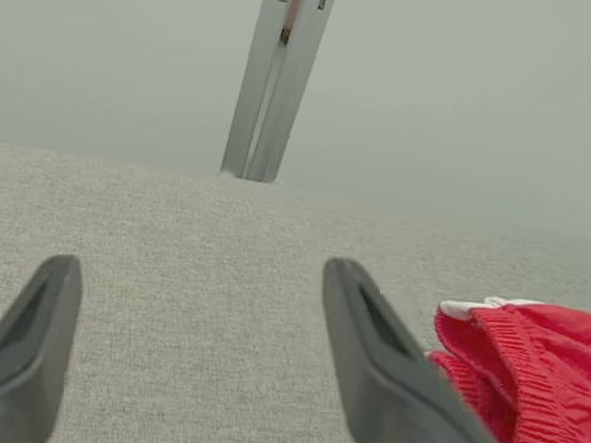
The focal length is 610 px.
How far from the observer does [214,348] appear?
288 mm

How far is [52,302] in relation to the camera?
0.285ft

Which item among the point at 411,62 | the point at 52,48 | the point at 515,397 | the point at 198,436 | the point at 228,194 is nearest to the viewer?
the point at 198,436

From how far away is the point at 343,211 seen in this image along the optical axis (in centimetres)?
48.3

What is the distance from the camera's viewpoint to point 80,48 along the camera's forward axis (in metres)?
0.696

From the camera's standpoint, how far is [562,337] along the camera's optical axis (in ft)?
1.001

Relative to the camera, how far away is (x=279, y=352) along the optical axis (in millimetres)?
302

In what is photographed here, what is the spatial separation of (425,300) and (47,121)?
0.547m

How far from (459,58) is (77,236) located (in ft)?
2.024

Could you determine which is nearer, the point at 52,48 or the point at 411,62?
the point at 52,48

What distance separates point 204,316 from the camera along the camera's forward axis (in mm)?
307

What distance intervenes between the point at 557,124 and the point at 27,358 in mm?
916

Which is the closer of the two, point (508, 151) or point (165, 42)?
point (165, 42)

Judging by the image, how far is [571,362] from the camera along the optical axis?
301 millimetres

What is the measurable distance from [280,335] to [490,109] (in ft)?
2.092

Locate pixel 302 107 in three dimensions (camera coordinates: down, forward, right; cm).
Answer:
(-14.7, 79.7, 0.8)

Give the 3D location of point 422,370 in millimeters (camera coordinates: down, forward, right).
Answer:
(20, 86, 17)

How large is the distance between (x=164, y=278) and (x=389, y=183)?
0.595 m

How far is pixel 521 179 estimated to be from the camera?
3.040ft

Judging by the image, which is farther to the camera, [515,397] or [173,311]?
[173,311]

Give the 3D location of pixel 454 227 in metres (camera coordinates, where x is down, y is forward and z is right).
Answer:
(0.005, 0.525, 0.127)

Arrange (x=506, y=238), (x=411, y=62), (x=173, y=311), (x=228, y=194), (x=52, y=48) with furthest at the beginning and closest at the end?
(x=411, y=62), (x=52, y=48), (x=506, y=238), (x=228, y=194), (x=173, y=311)

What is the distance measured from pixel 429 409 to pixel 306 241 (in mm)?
335
